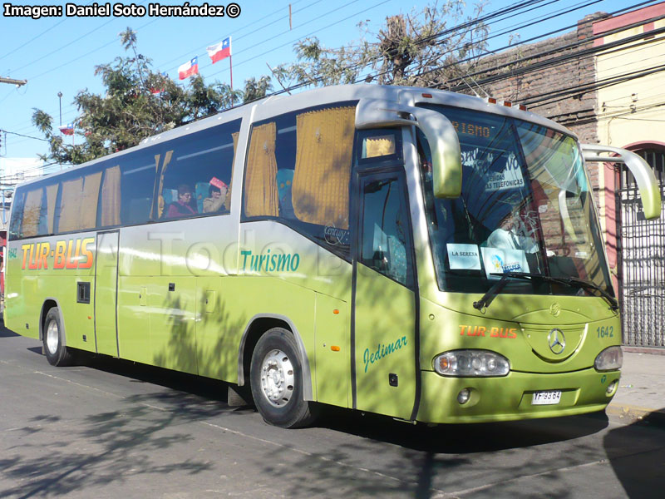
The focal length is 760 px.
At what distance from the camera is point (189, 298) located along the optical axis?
30.6 feet

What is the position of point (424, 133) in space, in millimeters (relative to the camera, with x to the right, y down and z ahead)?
(717, -905, 5895)

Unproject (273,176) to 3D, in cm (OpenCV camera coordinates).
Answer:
(-63, -78, 808)

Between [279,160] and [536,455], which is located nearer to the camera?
[536,455]

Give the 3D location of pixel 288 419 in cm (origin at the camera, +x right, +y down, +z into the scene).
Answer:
(-45, 173, 767)

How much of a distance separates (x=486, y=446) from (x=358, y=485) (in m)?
1.92

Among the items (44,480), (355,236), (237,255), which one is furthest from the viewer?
(237,255)

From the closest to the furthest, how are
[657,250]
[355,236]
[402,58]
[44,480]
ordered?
[44,480], [355,236], [657,250], [402,58]

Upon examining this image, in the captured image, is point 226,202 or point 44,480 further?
point 226,202

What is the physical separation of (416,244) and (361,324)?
3.14ft

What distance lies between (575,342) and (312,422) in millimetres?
2759

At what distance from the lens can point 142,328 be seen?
34.3 ft

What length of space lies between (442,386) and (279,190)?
2.97m

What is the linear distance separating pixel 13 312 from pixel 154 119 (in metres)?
9.77

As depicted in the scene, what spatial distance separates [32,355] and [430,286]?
37.4ft

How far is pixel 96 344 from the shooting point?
1185 centimetres

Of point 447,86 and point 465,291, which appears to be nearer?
point 465,291

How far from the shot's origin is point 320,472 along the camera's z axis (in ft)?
19.8

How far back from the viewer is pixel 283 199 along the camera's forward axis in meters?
7.88

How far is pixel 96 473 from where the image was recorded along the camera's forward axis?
598 centimetres

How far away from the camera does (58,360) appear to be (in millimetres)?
13172

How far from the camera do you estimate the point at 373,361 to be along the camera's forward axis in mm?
6551

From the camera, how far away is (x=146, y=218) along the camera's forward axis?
415 inches
